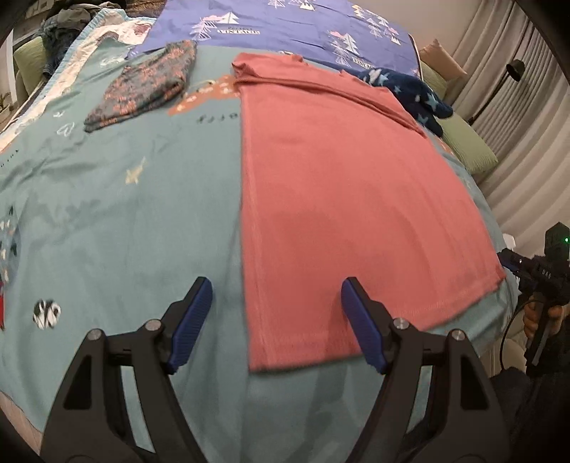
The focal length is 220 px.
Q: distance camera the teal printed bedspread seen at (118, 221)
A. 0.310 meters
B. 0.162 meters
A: B.
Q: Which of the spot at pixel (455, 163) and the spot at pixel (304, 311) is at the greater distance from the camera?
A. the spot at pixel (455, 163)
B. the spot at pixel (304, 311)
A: A.
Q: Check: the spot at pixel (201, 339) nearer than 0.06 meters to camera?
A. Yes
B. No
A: B.
